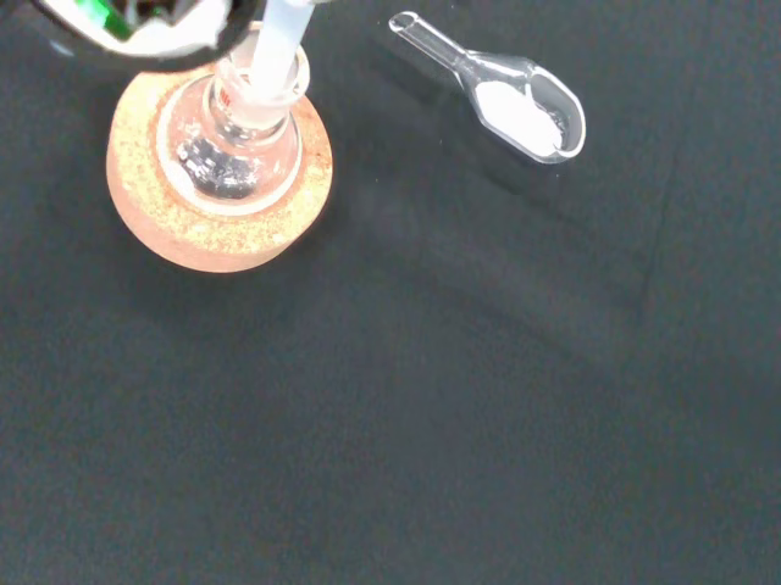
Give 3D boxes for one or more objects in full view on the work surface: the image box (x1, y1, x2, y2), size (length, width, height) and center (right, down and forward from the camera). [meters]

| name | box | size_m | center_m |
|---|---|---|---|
| glass weighing funnel | [389, 12, 586, 163] | [0.106, 0.030, 0.024] | [0.047, -0.097, 0.350] |

